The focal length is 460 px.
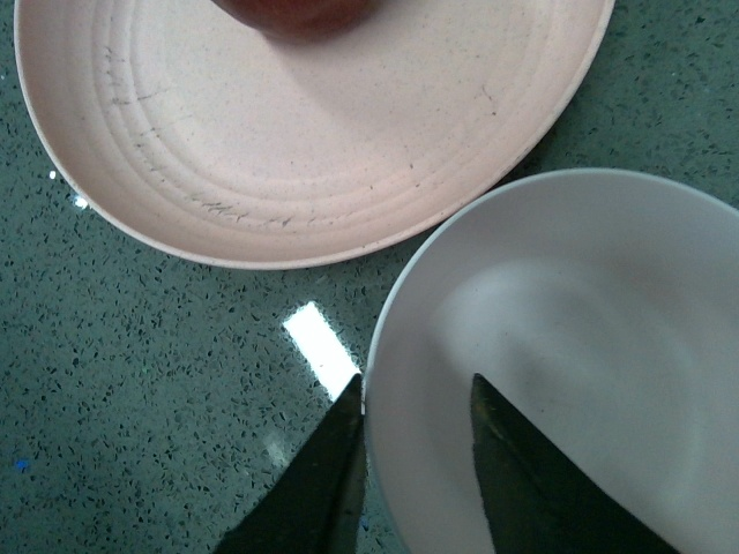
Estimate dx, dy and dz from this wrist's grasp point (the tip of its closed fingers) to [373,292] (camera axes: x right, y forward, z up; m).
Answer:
(-0.007, 0.072, 0.019)

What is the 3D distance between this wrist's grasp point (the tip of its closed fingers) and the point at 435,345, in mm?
55

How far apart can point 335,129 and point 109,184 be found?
0.290 feet

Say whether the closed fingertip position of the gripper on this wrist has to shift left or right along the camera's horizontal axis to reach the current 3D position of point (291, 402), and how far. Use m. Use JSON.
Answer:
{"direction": "left", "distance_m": 0.022}

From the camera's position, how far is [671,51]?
16.8 centimetres

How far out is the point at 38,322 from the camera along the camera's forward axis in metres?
0.197

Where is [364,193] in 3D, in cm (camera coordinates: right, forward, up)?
(-0.2, 17.0, 3.3)

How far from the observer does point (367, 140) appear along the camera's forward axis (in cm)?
17.4

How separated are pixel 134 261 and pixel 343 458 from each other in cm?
15.5

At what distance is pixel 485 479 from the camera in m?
0.090

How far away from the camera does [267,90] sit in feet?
0.607

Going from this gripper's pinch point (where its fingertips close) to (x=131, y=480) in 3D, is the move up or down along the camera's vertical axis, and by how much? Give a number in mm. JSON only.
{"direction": "down", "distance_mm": 55}

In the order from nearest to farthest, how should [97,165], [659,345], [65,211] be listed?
[659,345] → [97,165] → [65,211]

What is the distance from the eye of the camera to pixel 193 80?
0.192 metres

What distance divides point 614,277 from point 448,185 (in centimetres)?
6.3

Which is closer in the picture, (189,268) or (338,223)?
(338,223)

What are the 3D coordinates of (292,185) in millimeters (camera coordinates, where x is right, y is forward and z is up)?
(-30, 176, 37)

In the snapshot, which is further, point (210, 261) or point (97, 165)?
point (97, 165)

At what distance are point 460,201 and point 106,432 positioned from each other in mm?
164

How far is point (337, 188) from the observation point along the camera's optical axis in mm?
172

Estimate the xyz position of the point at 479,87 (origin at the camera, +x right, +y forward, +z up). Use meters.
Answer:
(0.041, 0.170, 0.072)

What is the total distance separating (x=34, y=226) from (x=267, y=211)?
0.384 feet

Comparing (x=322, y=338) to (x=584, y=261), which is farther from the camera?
(x=322, y=338)

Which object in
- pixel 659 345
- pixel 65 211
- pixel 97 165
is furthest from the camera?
pixel 65 211

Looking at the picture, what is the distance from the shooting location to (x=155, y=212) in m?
0.171

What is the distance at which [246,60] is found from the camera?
189 millimetres

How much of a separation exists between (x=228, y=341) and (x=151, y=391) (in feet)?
0.123
